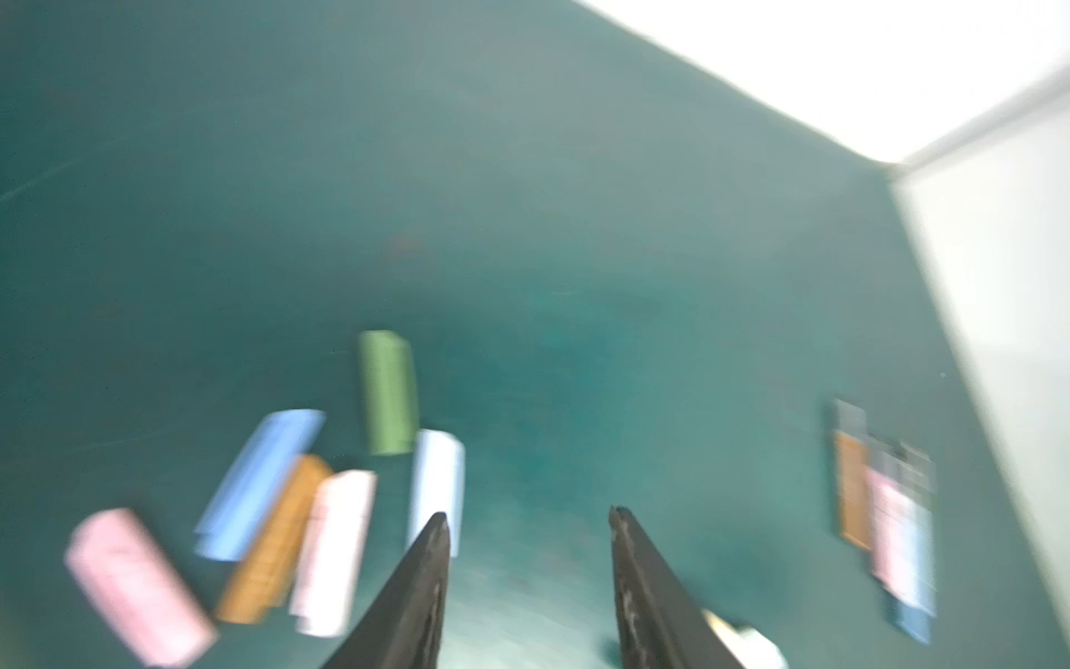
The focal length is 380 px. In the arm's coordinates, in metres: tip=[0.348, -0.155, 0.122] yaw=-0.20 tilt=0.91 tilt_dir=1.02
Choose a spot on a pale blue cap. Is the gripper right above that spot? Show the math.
Pale blue cap: pixel (436, 486)
Spot straight below the gripper: (435, 509)
Gap right in the image ~ -0.001 m
Gap up in the image ~ 0.010 m
Image right, in the arm's axes = (cos(yaw), sin(yaw)) = (cos(-0.20), sin(-0.20)) = (0.980, -0.199)
Image up, in the arm's axes = (-sin(yaw), cos(yaw)) = (0.199, 0.980)
Move = gap right * image right + gap up * image up = -0.001 * (0.980, -0.199) + 0.010 * (0.199, 0.980) = (0.001, 0.010) m
Goal = tip + move = (0.348, -0.155) + (0.001, 0.010) = (0.349, -0.145) m
Distance to move = sqrt(0.001**2 + 0.010**2) = 0.010 m
Lined up (within 0.02 m)? 0.010 < 0.02, so yes
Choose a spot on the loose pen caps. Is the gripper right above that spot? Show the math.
Loose pen caps: pixel (261, 481)
Spot straight below the gripper: (435, 509)
Gap right in the image ~ -0.075 m
Gap up in the image ~ 0.012 m
Image right, in the arm's axes = (cos(yaw), sin(yaw)) = (cos(-0.20), sin(-0.20)) = (0.980, -0.199)
Image up, in the arm's axes = (-sin(yaw), cos(yaw)) = (0.199, 0.980)
Move = gap right * image right + gap up * image up = -0.075 * (0.980, -0.199) + 0.012 * (0.199, 0.980) = (-0.071, 0.027) m
Goal = tip + move = (0.348, -0.155) + (-0.071, 0.027) = (0.277, -0.128) m
Distance to move = sqrt((-0.071)**2 + 0.027**2) = 0.076 m
Lined up (within 0.02 m)? 0.076 >= 0.02, so no
